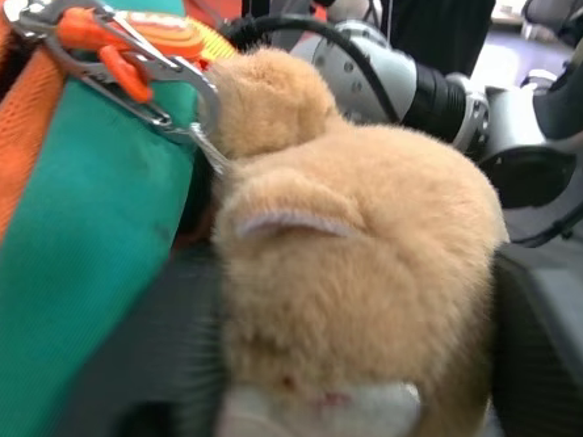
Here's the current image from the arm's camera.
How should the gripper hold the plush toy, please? Gently, around its soft body
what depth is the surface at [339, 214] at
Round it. About 0.08 metres
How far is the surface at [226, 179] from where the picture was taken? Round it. About 0.10 metres
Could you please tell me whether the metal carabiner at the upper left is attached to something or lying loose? Attached to something
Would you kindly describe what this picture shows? A fluffy tan plush toy is seen up close between dark, blurry gripper fingers, beside green and orange fabric with a metal and orange clip, with a grey and black robot arm in the background.
